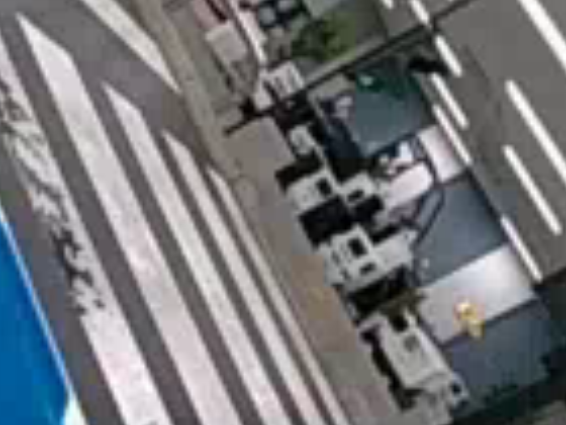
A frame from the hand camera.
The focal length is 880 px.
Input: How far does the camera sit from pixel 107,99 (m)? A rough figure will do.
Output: around 4.73m
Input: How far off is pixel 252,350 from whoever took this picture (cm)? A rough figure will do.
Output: around 481cm
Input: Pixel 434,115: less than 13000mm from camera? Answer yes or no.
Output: yes
